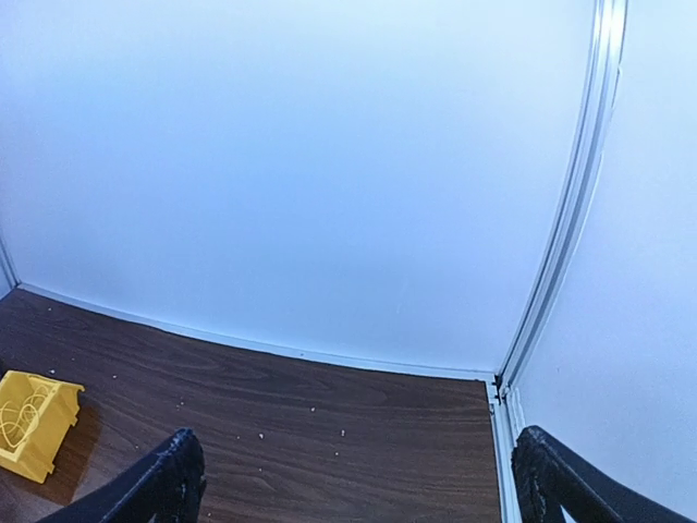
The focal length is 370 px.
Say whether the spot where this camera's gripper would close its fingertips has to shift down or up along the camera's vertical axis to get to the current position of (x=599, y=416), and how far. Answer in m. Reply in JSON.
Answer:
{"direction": "down", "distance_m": 0.114}

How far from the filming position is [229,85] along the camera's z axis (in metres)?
0.43

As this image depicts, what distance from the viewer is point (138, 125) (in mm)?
471

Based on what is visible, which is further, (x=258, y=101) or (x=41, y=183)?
(x=41, y=183)

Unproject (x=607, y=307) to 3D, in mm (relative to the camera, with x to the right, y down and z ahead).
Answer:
(280, 54, 340)

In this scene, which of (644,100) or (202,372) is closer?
(644,100)

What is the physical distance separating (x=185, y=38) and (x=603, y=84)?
53.9 cm

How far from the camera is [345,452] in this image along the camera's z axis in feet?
1.47

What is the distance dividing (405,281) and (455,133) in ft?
0.73

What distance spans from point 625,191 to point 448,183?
0.22m

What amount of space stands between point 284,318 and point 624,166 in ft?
1.76

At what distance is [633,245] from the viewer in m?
0.30

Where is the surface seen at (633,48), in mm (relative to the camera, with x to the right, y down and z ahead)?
(312, -235, 282)

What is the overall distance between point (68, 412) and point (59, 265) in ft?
1.32

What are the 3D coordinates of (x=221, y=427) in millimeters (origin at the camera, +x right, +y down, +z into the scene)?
(-186, 237, 462)

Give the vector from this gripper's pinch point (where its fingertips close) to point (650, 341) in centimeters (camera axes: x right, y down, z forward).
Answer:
(26.7, 2.0, 16.2)

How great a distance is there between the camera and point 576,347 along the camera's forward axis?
1.295ft

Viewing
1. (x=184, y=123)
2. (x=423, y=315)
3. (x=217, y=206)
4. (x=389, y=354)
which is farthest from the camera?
(x=389, y=354)

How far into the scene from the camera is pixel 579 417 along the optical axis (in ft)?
1.14

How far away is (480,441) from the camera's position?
463 millimetres

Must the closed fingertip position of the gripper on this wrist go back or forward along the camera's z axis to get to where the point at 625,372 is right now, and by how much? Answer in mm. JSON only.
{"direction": "forward", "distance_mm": 191}

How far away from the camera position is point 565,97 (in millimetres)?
377

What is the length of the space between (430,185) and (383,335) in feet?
0.84

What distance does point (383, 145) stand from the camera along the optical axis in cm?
44.6

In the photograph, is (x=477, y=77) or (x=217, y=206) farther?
(x=217, y=206)

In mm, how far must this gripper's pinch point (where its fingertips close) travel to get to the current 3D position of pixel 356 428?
432

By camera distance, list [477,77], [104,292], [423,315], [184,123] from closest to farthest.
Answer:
[477,77] → [184,123] → [423,315] → [104,292]
